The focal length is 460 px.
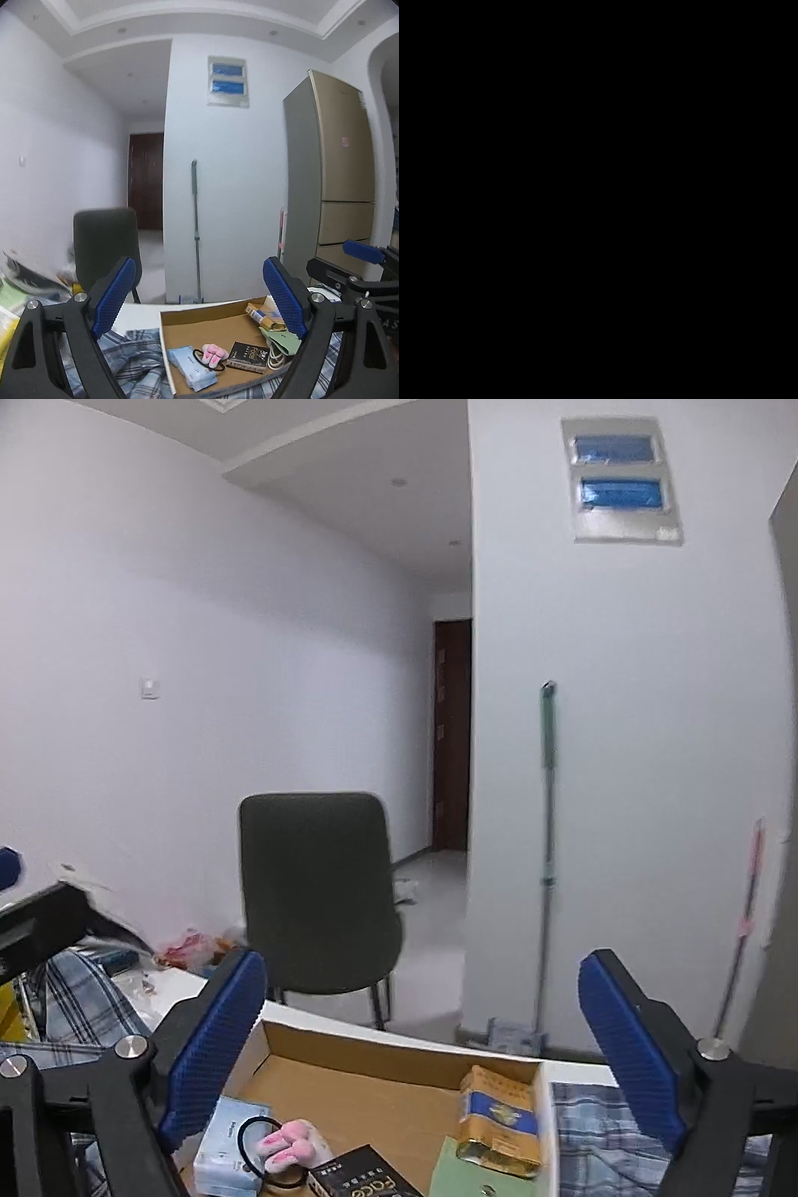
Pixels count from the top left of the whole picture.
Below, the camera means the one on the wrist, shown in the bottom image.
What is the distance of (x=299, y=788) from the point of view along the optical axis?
2635mm

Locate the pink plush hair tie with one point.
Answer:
[289,1145]

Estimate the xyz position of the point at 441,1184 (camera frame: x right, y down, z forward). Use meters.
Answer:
(0.022, 0.214, 0.189)

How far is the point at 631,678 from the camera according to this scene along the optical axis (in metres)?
1.121

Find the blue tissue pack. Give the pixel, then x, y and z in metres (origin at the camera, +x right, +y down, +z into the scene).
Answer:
[229,1149], at (-0.111, 0.218, 0.213)

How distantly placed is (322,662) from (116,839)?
1.649 m

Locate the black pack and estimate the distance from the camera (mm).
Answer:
[366, 1194], 195 mm

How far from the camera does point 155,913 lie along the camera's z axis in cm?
174.1

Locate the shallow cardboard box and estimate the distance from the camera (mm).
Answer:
(391, 1059), 325 mm

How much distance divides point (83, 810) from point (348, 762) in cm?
188.1

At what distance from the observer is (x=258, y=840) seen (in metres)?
1.021

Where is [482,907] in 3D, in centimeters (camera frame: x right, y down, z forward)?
(25.4, 33.4, 136.8)

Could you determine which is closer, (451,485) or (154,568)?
(154,568)

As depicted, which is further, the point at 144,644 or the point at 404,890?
the point at 404,890

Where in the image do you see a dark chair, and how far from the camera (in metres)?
(315, 891), 1.050 metres

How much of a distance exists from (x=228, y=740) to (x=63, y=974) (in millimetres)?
1971

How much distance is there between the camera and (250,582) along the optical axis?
6.881 ft

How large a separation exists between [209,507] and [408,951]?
8.186 feet

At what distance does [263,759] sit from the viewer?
2342 millimetres

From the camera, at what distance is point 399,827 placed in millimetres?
3783

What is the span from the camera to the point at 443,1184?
18.9 centimetres

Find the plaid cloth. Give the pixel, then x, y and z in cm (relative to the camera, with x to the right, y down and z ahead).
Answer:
(599,1123), at (15.5, 24.9, 26.5)

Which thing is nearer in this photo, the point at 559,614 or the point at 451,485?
the point at 559,614
